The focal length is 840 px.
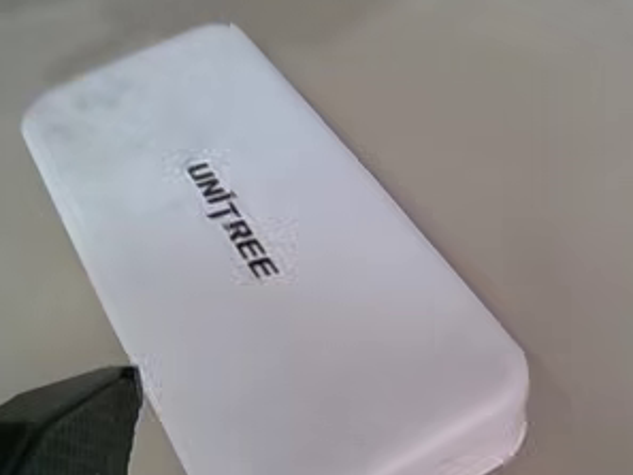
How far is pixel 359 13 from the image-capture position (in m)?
0.353

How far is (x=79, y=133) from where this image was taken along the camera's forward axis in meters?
0.274

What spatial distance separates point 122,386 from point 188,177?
0.509 ft

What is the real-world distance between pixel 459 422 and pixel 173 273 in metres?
0.084

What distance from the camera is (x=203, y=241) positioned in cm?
22.8

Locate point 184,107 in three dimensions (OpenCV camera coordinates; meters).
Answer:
(-0.042, -0.041, 0.273)

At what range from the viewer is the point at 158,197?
0.243 metres

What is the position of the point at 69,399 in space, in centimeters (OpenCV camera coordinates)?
(-2.4, 1.6, 8.3)

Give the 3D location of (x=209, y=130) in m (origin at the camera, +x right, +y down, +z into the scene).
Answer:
(-0.032, -0.032, 0.261)

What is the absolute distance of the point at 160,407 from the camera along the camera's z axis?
0.645 ft

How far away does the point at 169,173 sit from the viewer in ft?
0.819

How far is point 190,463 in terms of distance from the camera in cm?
18.5

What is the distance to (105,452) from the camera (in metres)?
0.089

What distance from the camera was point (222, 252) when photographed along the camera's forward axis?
0.224 m
